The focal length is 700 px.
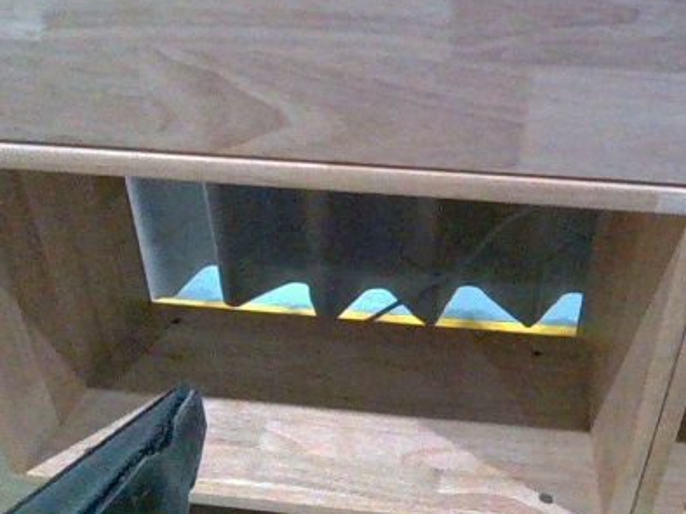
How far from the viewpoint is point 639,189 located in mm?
429

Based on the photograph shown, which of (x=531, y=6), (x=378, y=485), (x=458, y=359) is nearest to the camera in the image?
(x=531, y=6)

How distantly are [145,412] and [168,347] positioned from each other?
0.846m

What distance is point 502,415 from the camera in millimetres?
771

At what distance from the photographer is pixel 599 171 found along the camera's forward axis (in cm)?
43.0

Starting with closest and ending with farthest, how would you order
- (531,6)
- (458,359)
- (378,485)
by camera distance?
(531,6) < (378,485) < (458,359)

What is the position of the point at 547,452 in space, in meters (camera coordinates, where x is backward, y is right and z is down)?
(-0.717, 0.218, 0.208)

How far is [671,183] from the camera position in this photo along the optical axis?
427 millimetres

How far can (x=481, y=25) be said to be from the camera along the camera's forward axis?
39.4 cm

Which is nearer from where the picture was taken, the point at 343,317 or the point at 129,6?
the point at 129,6

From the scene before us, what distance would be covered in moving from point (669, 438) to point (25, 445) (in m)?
0.605

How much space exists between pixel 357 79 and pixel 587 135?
14.6 cm

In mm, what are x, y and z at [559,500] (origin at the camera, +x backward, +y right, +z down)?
(-660, 213, 240)

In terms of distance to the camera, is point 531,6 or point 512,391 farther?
point 512,391

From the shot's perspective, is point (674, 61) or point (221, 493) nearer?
point (674, 61)

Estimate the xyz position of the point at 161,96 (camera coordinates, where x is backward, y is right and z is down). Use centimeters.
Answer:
(-46.4, -11.6, -10.3)

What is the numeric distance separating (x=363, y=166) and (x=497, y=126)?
0.093 meters

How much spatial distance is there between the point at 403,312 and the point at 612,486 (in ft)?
1.285

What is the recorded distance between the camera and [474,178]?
44.9 cm

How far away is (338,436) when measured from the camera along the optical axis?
0.763m

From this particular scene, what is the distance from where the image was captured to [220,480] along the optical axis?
720mm

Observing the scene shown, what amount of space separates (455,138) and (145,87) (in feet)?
0.662

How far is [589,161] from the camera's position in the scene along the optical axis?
427 millimetres
